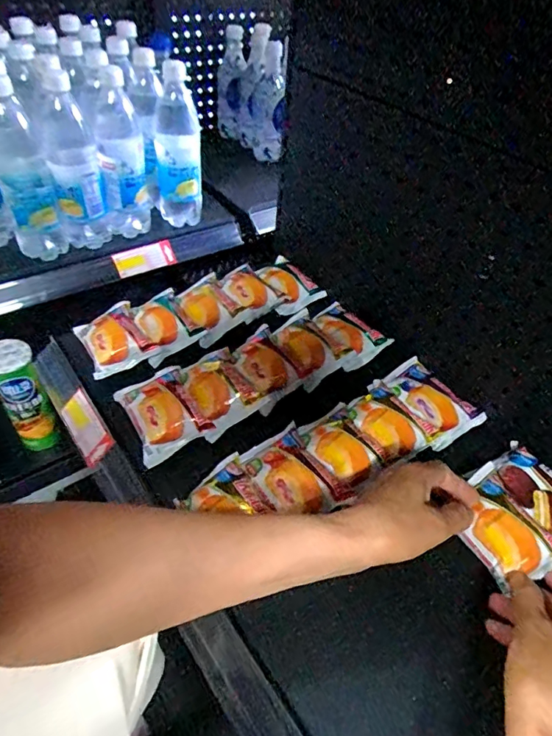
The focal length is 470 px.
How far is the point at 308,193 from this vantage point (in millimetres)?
667

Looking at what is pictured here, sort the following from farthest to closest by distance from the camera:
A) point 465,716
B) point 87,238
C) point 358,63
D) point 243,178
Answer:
point 243,178, point 87,238, point 358,63, point 465,716

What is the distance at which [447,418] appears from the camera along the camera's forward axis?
0.51 metres

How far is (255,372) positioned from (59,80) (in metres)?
0.42

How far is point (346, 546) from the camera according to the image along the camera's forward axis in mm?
323

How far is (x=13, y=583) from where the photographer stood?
0.832ft

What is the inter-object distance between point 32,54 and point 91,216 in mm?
223

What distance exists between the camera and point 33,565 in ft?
0.85

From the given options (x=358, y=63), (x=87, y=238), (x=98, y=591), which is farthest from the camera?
(x=87, y=238)

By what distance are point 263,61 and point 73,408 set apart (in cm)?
75.6

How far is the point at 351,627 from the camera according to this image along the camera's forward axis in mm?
422

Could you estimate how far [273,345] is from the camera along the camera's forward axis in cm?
56.1

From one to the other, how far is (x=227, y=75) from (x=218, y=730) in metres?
1.14

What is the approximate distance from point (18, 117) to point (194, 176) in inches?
9.95

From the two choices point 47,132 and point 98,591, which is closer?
point 98,591

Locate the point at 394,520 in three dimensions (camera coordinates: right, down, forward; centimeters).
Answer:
(8.4, 10.9, 33.4)

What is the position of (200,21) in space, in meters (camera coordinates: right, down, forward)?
(-0.144, -0.663, 0.895)

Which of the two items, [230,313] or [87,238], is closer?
[230,313]

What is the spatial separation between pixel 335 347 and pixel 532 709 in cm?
38.7

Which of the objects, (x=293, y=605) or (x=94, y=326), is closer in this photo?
(x=293, y=605)

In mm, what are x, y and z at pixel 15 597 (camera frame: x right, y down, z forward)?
(-142, 125, 255)

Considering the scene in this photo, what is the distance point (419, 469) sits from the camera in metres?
0.38

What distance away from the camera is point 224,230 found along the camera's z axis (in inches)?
32.08
